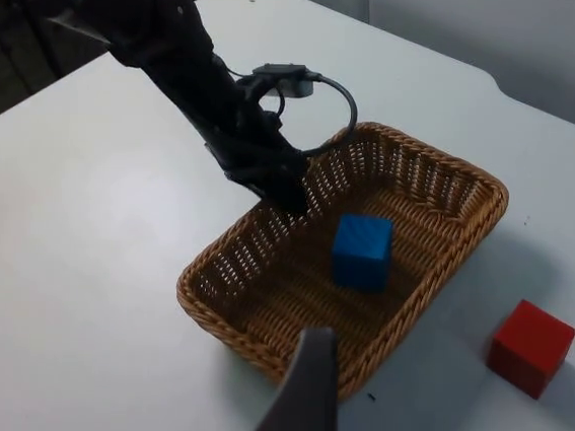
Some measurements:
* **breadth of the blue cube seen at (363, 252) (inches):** 2
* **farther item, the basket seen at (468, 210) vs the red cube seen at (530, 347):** basket
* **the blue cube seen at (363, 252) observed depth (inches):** 22
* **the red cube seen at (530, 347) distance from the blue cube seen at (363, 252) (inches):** 6
